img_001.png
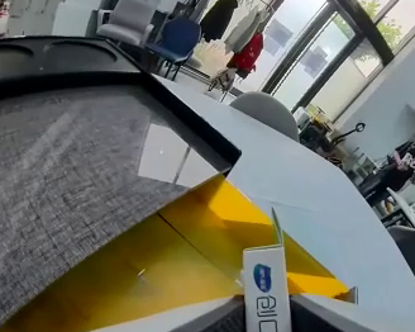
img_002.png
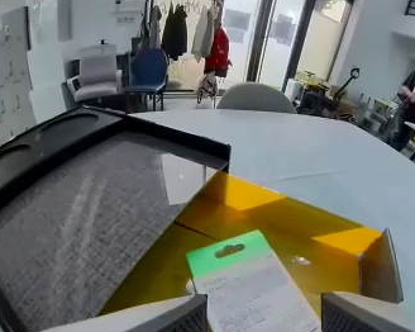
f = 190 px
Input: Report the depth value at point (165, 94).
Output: Approximately 3.37 m
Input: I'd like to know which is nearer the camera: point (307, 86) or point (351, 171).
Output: Point (351, 171)
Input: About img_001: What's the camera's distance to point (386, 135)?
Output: Approximately 3.57 m
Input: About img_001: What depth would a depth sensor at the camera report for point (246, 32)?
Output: Approximately 2.41 m
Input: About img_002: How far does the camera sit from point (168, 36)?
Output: Approximately 2.62 m
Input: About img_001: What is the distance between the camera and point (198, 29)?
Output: Approximately 2.14 m
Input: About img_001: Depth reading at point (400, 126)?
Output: Approximately 3.35 m
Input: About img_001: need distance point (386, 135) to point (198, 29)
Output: Approximately 4.87 m
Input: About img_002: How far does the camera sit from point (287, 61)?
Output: Approximately 3.44 m
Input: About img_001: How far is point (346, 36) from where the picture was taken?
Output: Approximately 2.74 m
